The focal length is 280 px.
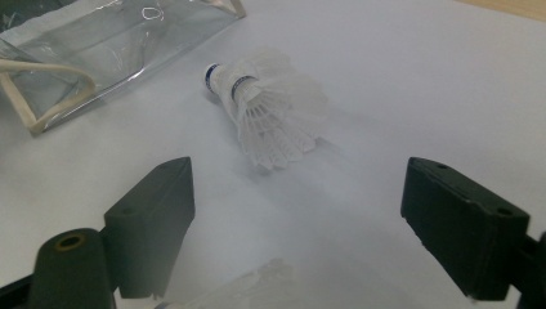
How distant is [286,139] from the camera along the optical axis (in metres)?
0.205

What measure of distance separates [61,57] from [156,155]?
22.4 centimetres

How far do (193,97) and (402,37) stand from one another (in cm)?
20.0

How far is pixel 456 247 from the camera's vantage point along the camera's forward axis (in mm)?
74

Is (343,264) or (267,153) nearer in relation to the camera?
(343,264)

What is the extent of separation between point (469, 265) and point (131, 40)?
1.216 ft

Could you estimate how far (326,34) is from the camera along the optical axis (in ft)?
0.918

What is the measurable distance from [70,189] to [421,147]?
0.838 feet

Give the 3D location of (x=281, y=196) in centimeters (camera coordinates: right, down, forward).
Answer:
(0.6, 2.7, 18.1)

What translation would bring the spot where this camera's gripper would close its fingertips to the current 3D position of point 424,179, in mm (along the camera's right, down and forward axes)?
(38, 1, -26)

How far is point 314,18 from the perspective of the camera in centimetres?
29.9

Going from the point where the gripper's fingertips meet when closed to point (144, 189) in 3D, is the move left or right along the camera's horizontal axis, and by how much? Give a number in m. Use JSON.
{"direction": "left", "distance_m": 0.044}

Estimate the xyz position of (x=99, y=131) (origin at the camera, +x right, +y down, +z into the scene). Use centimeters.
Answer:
(-15.1, -1.9, 24.2)

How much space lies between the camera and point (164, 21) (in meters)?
0.343

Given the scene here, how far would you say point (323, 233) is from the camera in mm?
163

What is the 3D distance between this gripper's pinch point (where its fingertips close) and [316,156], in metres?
0.086

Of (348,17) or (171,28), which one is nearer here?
(348,17)

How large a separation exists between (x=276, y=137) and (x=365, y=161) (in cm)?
6.5

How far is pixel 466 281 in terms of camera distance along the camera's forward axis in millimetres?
71

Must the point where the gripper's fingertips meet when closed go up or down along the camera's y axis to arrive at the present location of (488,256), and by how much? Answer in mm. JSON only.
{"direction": "down", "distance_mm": 18}

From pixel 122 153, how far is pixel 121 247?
0.183m

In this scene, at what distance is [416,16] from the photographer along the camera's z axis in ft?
0.903

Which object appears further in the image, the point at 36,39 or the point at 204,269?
the point at 36,39

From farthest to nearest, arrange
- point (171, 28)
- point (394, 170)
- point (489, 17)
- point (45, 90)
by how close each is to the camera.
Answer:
point (171, 28) → point (45, 90) → point (489, 17) → point (394, 170)

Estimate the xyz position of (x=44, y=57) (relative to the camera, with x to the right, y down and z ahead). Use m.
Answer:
(-0.273, -0.116, 0.332)

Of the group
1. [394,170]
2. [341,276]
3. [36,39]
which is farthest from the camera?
[36,39]

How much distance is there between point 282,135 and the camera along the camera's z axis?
207mm
